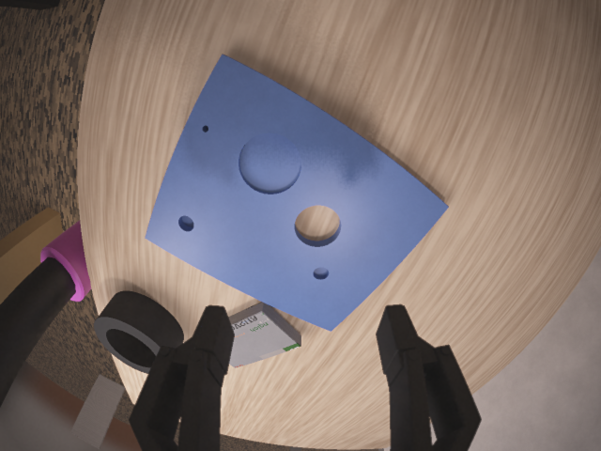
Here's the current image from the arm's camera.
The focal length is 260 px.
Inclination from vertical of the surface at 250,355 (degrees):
90 deg
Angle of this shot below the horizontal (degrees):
63 deg
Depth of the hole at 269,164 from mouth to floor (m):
0.004 m
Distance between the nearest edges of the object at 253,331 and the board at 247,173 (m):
0.005 m
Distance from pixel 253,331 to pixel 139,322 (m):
0.129 m
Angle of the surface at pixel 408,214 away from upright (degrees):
90 deg
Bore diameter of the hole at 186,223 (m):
0.015 m
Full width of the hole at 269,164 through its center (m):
0.047 m
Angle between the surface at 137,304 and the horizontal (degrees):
90 deg
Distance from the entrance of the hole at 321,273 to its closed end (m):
0.006 m
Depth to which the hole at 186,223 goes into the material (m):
0.008 m
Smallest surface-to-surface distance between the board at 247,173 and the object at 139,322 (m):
0.092 m
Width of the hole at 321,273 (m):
0.014 m
